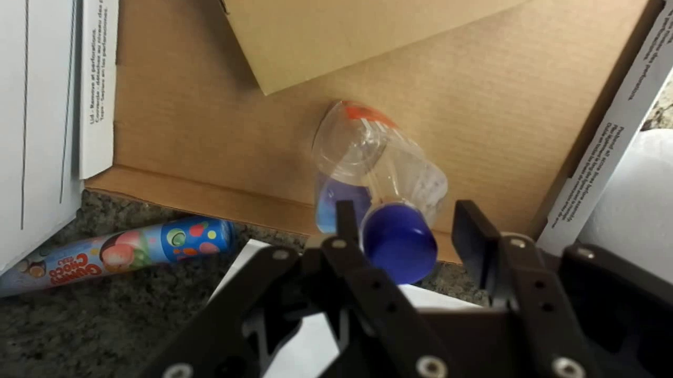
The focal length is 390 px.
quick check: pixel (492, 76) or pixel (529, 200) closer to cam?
Between pixel (492, 76) and pixel (529, 200), the lens is nearest to pixel (492, 76).
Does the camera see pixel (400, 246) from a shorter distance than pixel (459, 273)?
Yes.
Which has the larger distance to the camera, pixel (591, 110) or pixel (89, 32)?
Checking pixel (591, 110) against pixel (89, 32), the farther from the camera turns out to be pixel (591, 110).
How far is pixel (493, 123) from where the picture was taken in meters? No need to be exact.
Measured from the camera, pixel (493, 123) is 0.33 m away.
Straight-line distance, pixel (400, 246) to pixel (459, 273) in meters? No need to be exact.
Pixel (400, 246) and pixel (459, 273) are 0.27 m apart.
